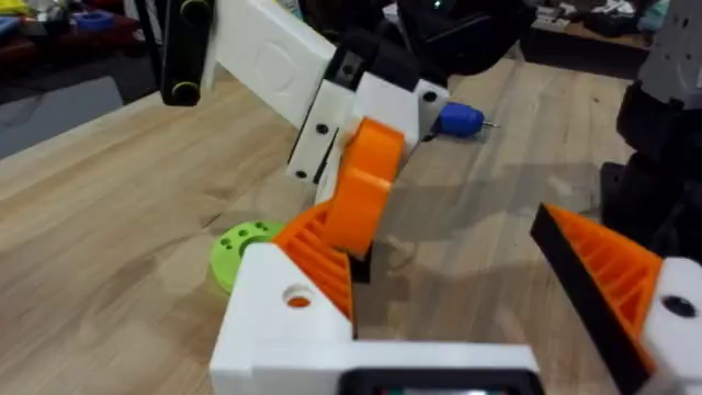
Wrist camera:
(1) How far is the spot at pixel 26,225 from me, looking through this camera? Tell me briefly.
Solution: 41.7 cm or so.
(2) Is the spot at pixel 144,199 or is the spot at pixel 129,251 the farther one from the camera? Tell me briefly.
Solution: The spot at pixel 144,199, by depth.
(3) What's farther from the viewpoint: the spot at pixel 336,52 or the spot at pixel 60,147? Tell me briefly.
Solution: The spot at pixel 60,147, it's more distant.
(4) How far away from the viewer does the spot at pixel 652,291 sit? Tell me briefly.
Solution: It's roughly 9.9 cm from the lens.
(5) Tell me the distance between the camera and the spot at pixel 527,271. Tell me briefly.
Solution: Approximately 39.1 cm.
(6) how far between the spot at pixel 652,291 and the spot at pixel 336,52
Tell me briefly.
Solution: Somewhere around 17.6 cm.
